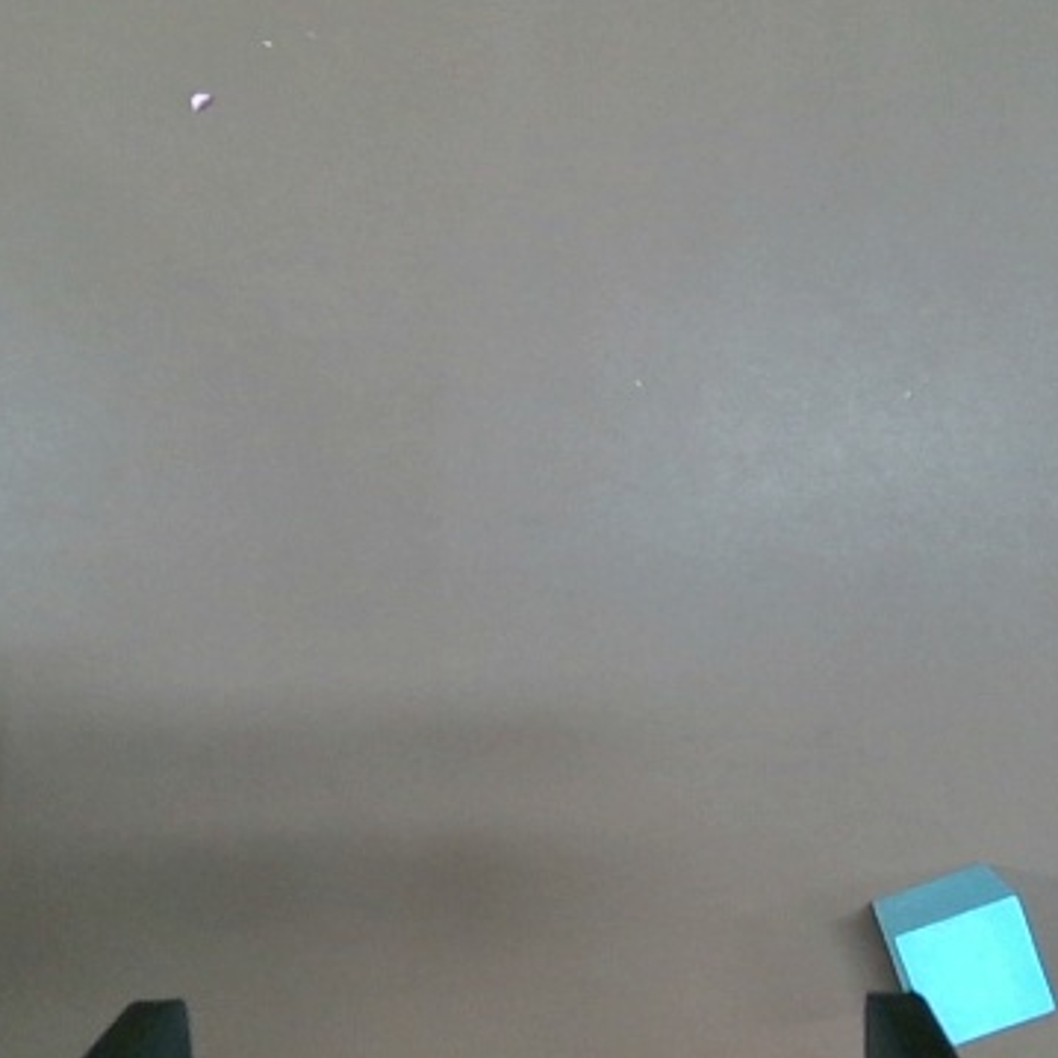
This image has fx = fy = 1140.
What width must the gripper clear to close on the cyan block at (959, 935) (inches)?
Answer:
Around 2.5 in across.
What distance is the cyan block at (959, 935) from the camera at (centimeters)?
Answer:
Around 53.4 cm.
